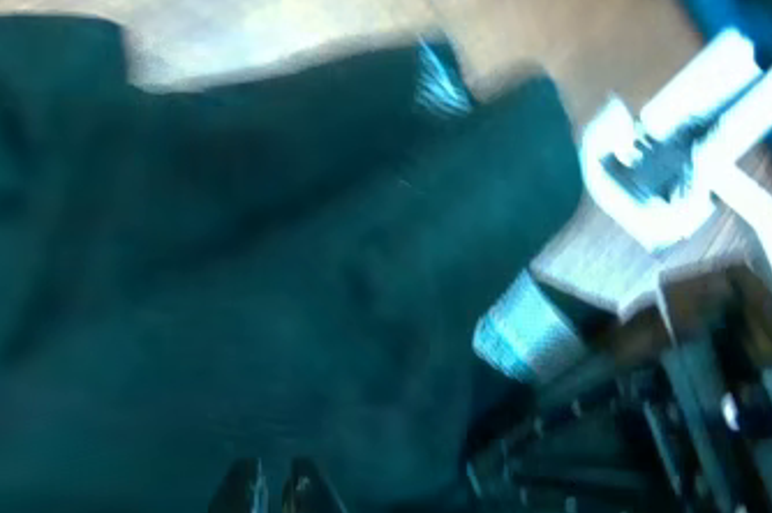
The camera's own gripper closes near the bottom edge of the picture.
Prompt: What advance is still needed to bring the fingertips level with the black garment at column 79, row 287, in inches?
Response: 4.5 in

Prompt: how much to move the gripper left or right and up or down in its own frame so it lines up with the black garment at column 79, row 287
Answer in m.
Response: left 0.058 m, down 0.037 m

